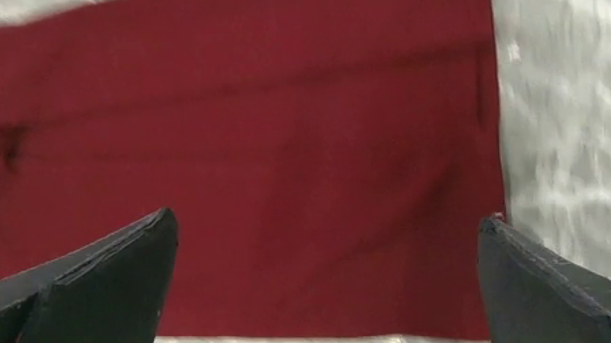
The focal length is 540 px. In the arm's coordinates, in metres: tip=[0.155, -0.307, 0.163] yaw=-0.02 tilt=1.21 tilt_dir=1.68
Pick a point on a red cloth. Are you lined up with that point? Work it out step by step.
Red cloth: pixel (300, 101)
Spot straight below the gripper: (421, 279)
Gap right in the image: about -0.073 m
Gap up in the image: about 0.112 m
Image right, in the arm's axes = (cos(yaw), sin(yaw)) = (cos(-0.02), sin(-0.02)) = (1.000, -0.020)
Image up, in the arm's axes = (-sin(yaw), cos(yaw)) = (0.020, 1.000)
Move = gap right * image right + gap up * image up = -0.073 * (1.000, -0.020) + 0.112 * (0.020, 1.000) = (-0.071, 0.113) m
New position = tip + move = (0.155, -0.307) + (-0.071, 0.113) = (0.084, -0.194) m
Length of the move = sqrt((-0.071)^2 + 0.113^2) = 0.133 m
Lined up (within 0.02 m)? 0.133 >= 0.02, so no
